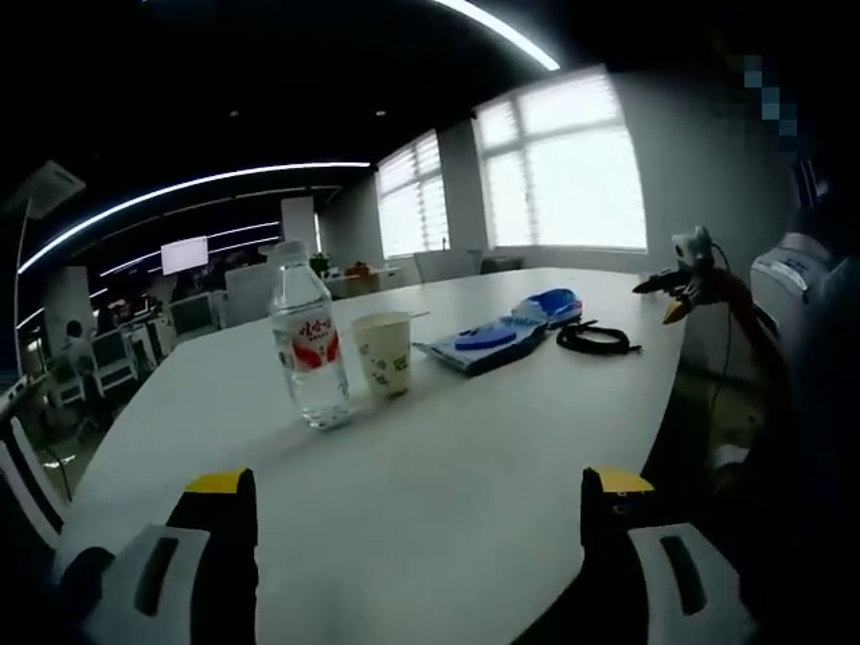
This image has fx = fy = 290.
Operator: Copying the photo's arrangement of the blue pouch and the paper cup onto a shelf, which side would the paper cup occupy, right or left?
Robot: left
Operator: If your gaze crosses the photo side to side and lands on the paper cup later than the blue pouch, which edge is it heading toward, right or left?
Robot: left
